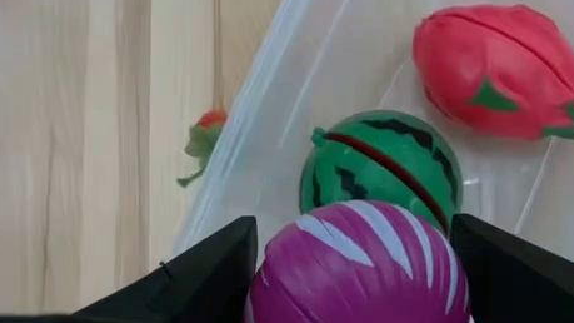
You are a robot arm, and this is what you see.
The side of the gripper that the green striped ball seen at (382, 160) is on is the right.
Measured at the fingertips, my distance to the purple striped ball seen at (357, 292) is 35mm.
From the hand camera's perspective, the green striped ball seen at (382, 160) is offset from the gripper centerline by 9mm up.
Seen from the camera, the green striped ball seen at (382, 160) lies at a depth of 135mm.
